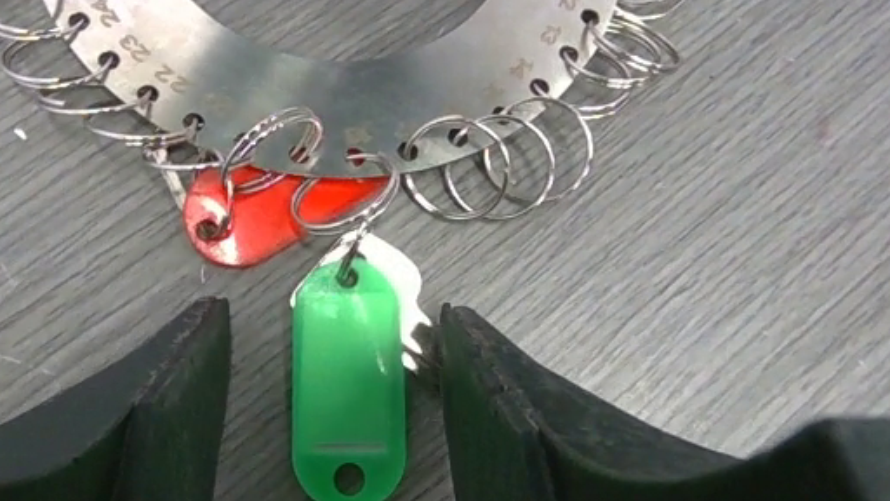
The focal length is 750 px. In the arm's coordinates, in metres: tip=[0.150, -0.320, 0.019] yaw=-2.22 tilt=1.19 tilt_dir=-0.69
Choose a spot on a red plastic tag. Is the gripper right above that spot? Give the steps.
Red plastic tag: at (261, 221)
Going straight down, the gripper lands at: (333, 324)
Gap right in the picture ≈ -0.015 m
Gap up in the picture ≈ 0.021 m
Picture right, in the arm's axes = (cos(yaw), sin(yaw)) = (cos(-2.22), sin(-2.22)) = (-0.605, -0.797)
Picture up, in the arm's axes = (-sin(yaw), cos(yaw)) = (0.797, -0.605)
Move = gap right * picture right + gap up * picture up = -0.015 * (-0.605, -0.797) + 0.021 * (0.797, -0.605) = (0.026, -0.001) m
Target = tip + move = (0.150, -0.320) + (0.026, -0.001) = (0.176, -0.321) m
Distance to move = sqrt(0.026^2 + (-0.001)^2) = 0.026 m
Lined up (within 0.02 m)? 0.026 >= 0.02, so no
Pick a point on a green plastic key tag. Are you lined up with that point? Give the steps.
Green plastic key tag: at (346, 395)
Going straight down, the gripper lands at: (333, 324)
Gap right in the picture ≈ 0.002 m
Gap up in the picture ≈ -0.013 m
Picture right, in the arm's axes = (cos(yaw), sin(yaw)) = (cos(-2.22), sin(-2.22)) = (-0.605, -0.797)
Picture up, in the arm's axes = (-sin(yaw), cos(yaw)) = (0.797, -0.605)
Move = gap right * picture right + gap up * picture up = 0.002 * (-0.605, -0.797) + (-0.013) * (0.797, -0.605) = (-0.012, 0.006) m
Target = tip + move = (0.150, -0.320) + (-0.012, 0.006) = (0.138, -0.314) m
Distance to move = sqrt((-0.012)^2 + 0.006^2) = 0.013 m
Lined up (within 0.02 m)? 0.013 < 0.02, so yes
